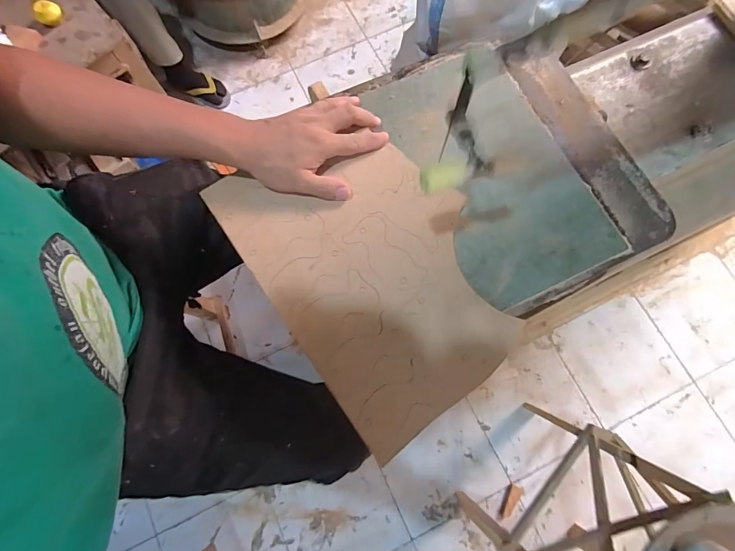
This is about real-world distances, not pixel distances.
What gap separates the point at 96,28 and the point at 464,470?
134.3 centimetres

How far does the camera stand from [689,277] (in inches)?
43.54

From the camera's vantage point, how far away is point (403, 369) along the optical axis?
383 millimetres

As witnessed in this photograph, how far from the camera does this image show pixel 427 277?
407mm

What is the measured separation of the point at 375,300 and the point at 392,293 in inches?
0.80

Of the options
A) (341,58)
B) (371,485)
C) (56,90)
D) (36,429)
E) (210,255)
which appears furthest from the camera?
(341,58)

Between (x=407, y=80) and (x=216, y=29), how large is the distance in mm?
1200

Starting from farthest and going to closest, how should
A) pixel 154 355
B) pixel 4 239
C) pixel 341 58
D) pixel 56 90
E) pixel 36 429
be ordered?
1. pixel 341 58
2. pixel 154 355
3. pixel 56 90
4. pixel 4 239
5. pixel 36 429

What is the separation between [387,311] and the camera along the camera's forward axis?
0.397 m

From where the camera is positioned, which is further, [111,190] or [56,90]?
[111,190]

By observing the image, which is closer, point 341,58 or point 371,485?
point 371,485

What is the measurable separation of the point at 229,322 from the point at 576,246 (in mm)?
947

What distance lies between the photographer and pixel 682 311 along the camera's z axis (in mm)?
1081

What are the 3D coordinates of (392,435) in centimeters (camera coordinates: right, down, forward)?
(2.5, 15.8, 36.5)

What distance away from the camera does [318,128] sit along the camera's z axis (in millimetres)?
413

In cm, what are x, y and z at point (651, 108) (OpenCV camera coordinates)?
(41.3, -24.3, 53.5)

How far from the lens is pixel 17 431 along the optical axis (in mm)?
191

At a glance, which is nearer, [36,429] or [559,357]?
[36,429]

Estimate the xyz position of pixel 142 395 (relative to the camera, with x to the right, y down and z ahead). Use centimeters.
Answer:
(-26.7, 14.3, 43.6)

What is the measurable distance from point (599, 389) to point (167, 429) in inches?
42.32

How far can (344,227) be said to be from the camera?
424 mm

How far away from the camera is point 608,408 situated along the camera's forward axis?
3.332 feet

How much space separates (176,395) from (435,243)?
0.365 meters
